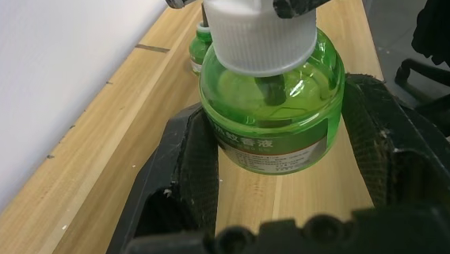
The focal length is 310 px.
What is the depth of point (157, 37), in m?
0.38
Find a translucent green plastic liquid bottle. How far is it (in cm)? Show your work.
Position in the image: (282, 132)
Edge pixels: (208, 116), (342, 95)
Apparent size = √((342 − 208)² + (116 − 95)²) = 136 px
True size ≈ 3.6 cm
Depth = focal length × true size / apparent size = 310 × 3.6 / 136 = 8.2 cm
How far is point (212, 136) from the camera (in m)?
0.09
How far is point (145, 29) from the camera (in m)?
0.40
